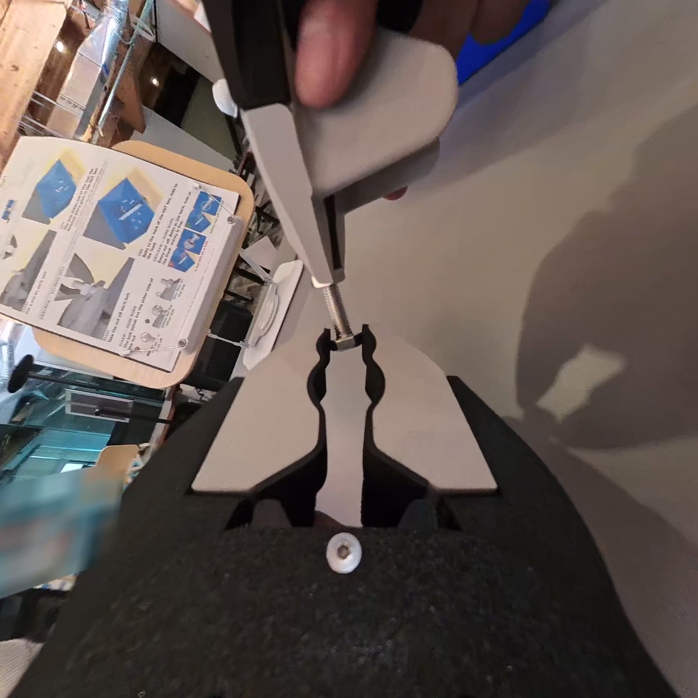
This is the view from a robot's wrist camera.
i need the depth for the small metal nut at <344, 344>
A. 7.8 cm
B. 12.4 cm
B

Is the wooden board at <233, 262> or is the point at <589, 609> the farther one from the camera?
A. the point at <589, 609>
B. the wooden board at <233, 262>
B

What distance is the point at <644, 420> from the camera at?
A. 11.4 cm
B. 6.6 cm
A

